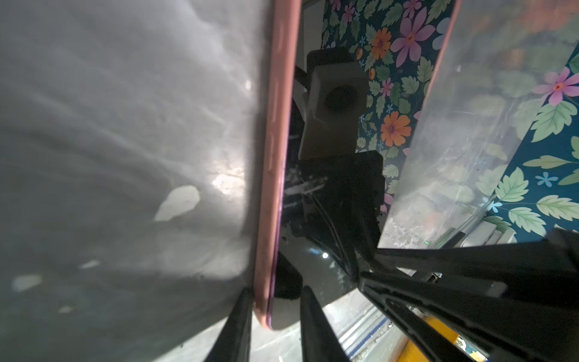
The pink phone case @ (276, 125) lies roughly 7.4 centimetres from the fingertips.
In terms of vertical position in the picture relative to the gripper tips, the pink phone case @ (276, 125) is further up.
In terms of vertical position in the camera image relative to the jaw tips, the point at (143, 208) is further up.
